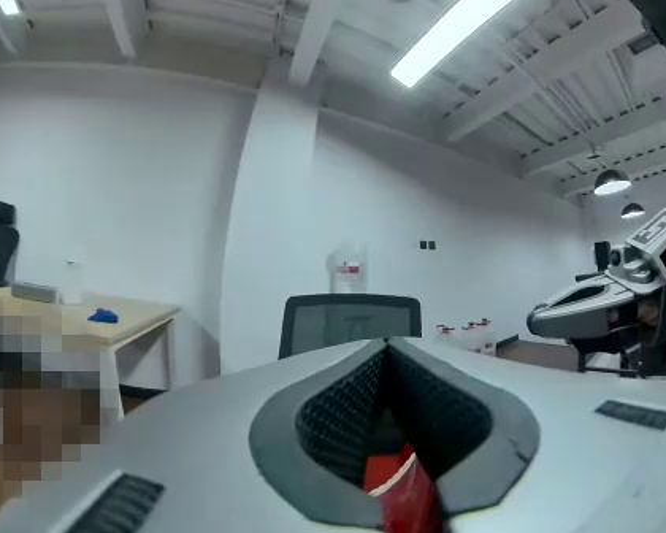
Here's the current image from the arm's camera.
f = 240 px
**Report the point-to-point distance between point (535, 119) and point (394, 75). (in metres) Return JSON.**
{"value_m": 2.26}

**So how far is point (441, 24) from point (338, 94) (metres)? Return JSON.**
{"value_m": 1.41}

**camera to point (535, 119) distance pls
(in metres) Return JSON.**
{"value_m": 1.92}

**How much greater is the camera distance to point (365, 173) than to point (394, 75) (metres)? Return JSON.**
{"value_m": 0.95}

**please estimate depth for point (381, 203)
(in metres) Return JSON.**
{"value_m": 2.26}

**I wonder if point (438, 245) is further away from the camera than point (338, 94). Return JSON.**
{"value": true}

